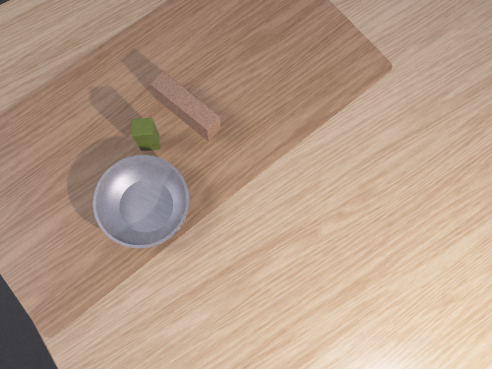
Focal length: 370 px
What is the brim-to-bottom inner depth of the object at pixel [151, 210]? 3cm
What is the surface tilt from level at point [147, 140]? 90 deg
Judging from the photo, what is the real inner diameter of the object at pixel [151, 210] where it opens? 10cm
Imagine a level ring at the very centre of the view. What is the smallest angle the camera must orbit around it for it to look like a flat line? 74 deg
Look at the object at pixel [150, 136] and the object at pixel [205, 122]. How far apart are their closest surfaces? 3cm
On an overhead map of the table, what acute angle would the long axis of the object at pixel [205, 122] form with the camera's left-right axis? 40 deg
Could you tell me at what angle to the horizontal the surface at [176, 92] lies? 0 deg
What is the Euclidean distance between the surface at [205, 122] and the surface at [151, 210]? 12cm
